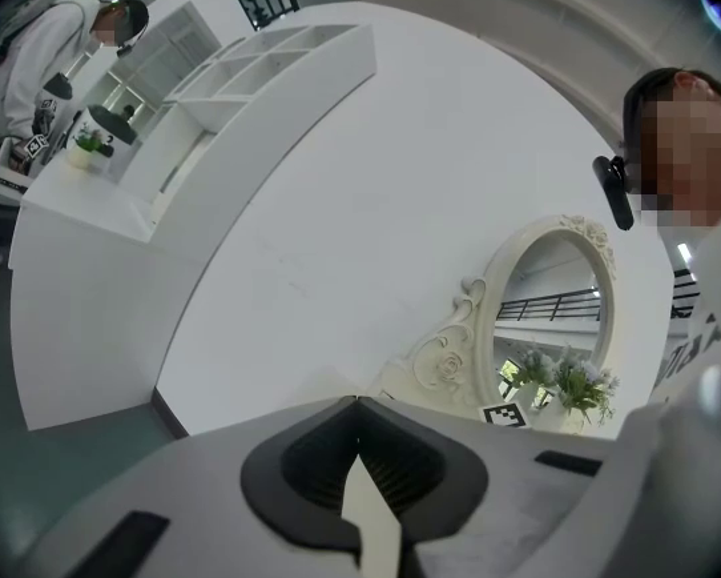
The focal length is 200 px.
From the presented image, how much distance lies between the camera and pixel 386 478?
7.6 centimetres

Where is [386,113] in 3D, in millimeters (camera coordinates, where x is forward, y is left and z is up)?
(647, -102, 684)

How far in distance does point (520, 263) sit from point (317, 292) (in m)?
0.59

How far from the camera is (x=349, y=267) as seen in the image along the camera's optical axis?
575mm

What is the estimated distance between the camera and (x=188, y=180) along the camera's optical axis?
0.43 meters

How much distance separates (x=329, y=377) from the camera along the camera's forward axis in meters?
0.53

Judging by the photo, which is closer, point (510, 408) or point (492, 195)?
point (510, 408)

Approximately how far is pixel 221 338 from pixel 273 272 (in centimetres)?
30.9

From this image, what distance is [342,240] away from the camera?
1.937 feet

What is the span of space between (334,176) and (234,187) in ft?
1.13

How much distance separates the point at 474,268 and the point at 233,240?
2.640 feet

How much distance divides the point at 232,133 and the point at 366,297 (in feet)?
2.08

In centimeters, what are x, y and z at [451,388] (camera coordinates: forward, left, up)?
(44.9, -23.1, -24.9)

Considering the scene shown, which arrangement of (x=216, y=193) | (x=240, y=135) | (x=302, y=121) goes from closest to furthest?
(x=240, y=135) < (x=216, y=193) < (x=302, y=121)

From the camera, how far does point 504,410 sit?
23.2 centimetres

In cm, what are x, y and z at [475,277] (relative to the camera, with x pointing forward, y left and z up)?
(47.7, -29.5, 3.1)

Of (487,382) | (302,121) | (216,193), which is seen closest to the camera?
(487,382)

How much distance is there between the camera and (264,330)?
23.10 inches

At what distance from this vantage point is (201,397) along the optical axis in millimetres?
590

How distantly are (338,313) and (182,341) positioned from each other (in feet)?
2.22

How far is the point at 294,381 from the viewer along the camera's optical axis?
547 millimetres

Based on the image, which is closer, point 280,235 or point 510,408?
point 510,408

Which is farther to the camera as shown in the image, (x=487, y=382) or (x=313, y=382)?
(x=313, y=382)
